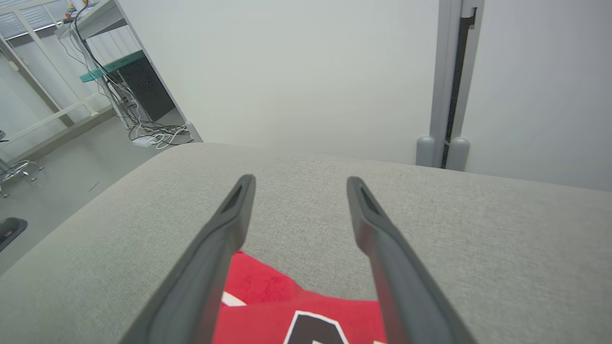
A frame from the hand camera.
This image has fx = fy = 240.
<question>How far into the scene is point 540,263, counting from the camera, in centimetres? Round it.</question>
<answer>It's roughly 19 cm from the lens.</answer>
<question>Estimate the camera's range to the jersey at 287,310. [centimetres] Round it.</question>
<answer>I'd say 17 cm.</answer>
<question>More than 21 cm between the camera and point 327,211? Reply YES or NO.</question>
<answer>YES</answer>
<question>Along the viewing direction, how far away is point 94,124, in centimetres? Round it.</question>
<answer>Close to 234 cm.</answer>
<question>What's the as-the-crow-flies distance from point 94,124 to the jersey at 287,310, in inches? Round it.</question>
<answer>I'd say 122 in.</answer>
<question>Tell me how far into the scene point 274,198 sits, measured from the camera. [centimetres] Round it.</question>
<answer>Roughly 33 cm.</answer>
